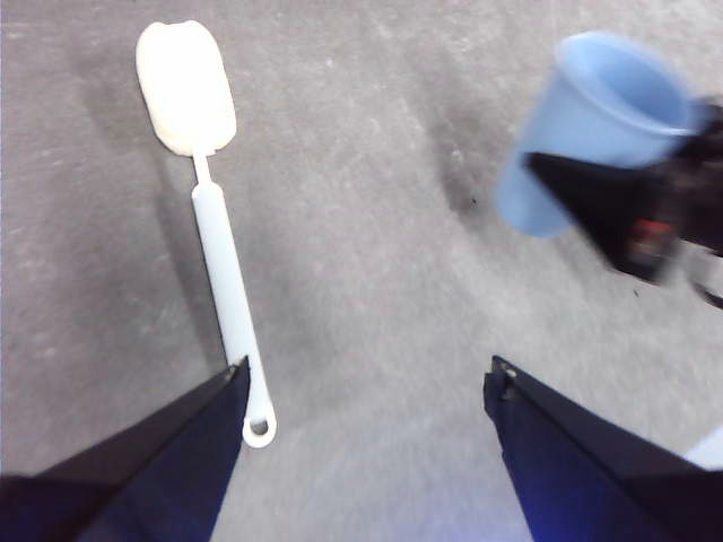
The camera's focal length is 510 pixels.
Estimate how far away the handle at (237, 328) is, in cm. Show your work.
Actual size ≈ 17.8 cm
Edges: (205, 175), (263, 447)
Size in the image = sqrt((263 - 205)^2 + (447 - 175)^2) = 278 px
Distance from the camera = focal length * actual size / size in the image = 510 * 17.8 / 278 = 32.7 cm
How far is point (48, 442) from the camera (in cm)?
27.1
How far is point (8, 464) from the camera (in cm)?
26.1
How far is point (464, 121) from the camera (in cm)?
47.2
